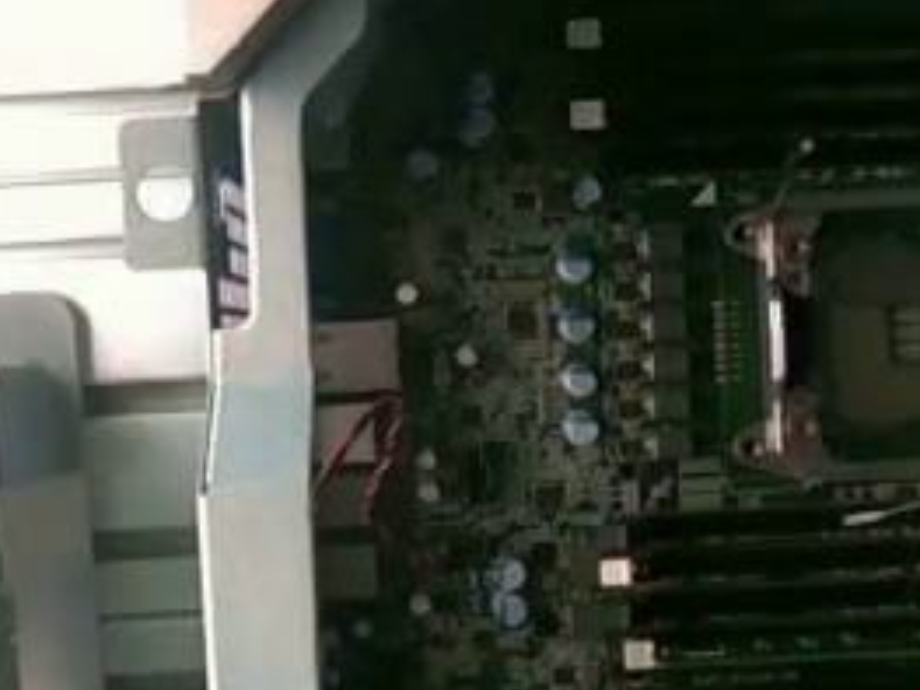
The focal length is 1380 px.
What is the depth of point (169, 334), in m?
0.374
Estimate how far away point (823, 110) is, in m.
0.357
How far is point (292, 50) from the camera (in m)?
0.221
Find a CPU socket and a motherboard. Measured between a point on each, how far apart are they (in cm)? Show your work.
CPU socket: pixel (918, 306), depth ≈ 35.9 cm
Motherboard: pixel (879, 411), depth ≈ 35.9 cm
Gap across the image ≈ 2.9 cm
Depth gap = 35.9 - 35.9 = 0.0 cm
Straight-line distance = sqrt(gap across the image^2 + depth gap^2) = sqrt(2.9^2 + 0.0^2) = 2.9 cm
